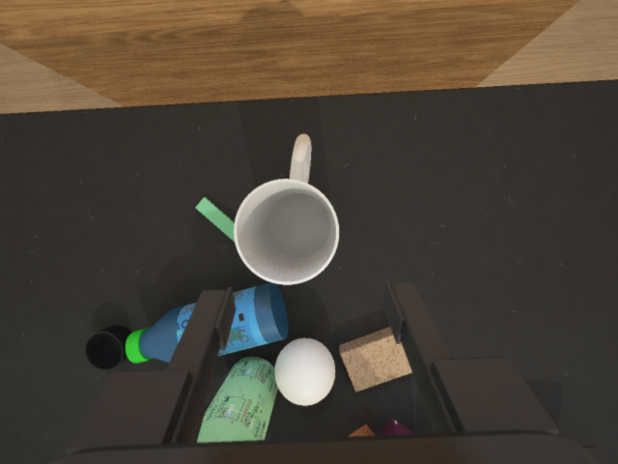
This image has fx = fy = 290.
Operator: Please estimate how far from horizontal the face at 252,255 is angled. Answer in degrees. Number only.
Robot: 90
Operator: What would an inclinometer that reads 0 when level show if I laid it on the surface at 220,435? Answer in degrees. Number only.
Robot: 90
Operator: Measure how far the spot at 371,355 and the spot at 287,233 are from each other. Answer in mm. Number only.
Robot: 144
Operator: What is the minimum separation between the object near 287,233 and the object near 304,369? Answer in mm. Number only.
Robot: 72
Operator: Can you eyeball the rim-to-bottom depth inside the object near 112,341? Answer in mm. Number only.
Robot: 19
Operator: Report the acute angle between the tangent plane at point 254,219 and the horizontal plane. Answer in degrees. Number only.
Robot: 88
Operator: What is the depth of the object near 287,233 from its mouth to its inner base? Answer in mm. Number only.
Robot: 88
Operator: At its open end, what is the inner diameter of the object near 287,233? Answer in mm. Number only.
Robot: 69
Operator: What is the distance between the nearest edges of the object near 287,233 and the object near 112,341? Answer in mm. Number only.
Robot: 180
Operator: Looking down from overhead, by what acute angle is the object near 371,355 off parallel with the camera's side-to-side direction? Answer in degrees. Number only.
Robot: 22
